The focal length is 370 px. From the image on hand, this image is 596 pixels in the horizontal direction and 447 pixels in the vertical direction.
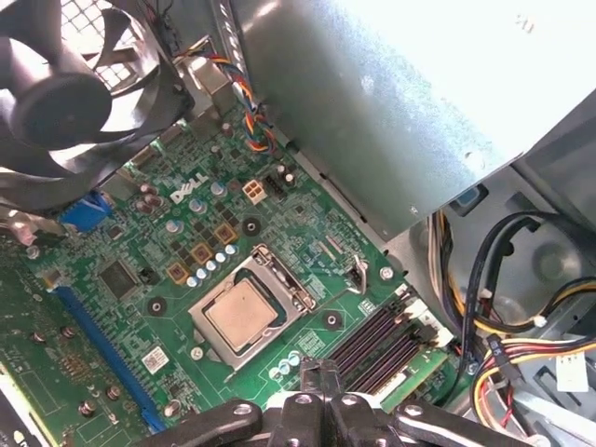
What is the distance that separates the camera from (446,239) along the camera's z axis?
21.1cm

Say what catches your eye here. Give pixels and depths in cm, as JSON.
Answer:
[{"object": "grey power supply", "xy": [372, 112], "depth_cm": 13.2}, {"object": "metal-framed socket", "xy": [300, 291], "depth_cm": 22.4}, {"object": "cpu", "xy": [243, 314], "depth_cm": 21.6}, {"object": "green motherboard", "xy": [186, 223], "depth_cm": 23.4}, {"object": "black fan", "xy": [56, 92], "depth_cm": 13.0}]

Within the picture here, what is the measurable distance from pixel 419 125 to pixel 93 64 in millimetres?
125

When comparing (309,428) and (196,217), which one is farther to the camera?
(196,217)

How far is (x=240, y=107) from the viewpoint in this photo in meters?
0.248

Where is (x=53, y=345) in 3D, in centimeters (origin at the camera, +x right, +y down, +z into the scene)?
(-12.2, 5.9, 18.1)

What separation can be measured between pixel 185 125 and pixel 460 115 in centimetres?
19.2

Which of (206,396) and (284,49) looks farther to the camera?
(206,396)

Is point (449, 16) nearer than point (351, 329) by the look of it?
Yes

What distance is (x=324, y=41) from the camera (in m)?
0.124

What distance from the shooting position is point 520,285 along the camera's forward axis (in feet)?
0.767

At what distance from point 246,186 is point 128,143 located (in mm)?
69

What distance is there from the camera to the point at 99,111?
15.1 cm

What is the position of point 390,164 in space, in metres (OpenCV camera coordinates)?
(0.038, -0.026, 0.151)

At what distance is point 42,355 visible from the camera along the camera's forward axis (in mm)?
170

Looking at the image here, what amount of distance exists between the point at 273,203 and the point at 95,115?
11.2cm

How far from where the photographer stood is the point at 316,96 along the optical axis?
0.540ft

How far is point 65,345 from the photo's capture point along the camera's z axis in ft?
0.618
